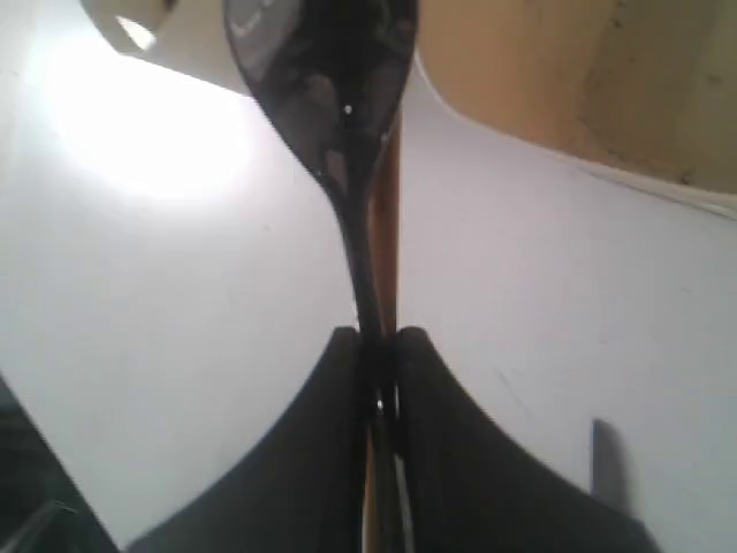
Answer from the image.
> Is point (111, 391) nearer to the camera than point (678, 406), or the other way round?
point (678, 406)
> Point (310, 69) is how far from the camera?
9.5 cm
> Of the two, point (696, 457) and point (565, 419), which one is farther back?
point (565, 419)
